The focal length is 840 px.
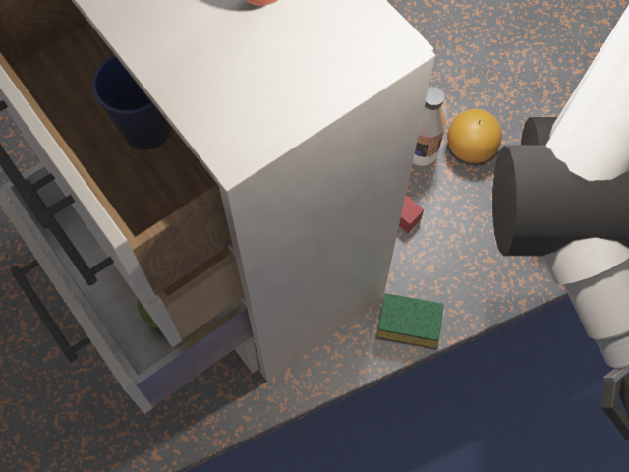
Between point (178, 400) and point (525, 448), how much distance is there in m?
0.913

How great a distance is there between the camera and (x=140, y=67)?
700 mm

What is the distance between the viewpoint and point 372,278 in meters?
1.125

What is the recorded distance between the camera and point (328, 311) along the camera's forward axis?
3.640 ft

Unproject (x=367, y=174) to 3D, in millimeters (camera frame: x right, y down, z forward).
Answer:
(51, -59, 815)

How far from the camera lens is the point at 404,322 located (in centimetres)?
118.8

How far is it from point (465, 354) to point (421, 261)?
2.220 feet

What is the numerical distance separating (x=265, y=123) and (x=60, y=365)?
67.4 centimetres

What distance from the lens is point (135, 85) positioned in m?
0.812

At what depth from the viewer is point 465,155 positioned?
1.290 metres

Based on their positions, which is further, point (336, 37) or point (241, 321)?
point (241, 321)

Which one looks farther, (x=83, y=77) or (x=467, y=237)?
(x=467, y=237)

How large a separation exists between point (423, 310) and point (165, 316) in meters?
0.481

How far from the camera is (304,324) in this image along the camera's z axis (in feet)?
3.560

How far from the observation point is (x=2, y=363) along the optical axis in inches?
47.37

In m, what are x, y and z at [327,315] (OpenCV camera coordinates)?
(0.018, 0.105, 1.122)

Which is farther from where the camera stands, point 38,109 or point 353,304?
point 353,304
